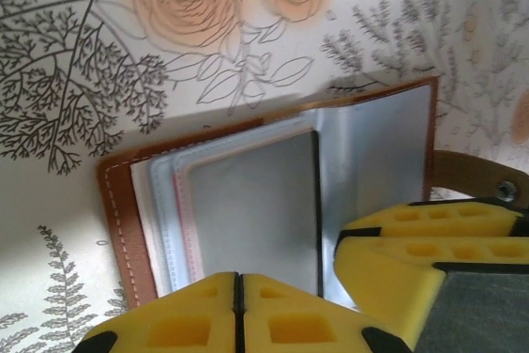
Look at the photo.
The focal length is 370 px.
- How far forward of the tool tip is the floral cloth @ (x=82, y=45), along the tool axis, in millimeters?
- 31mm
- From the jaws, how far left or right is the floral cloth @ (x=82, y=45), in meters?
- 0.042m to the left
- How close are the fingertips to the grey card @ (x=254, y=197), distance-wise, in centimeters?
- 4.4cm
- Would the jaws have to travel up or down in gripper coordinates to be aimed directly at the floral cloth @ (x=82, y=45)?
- up
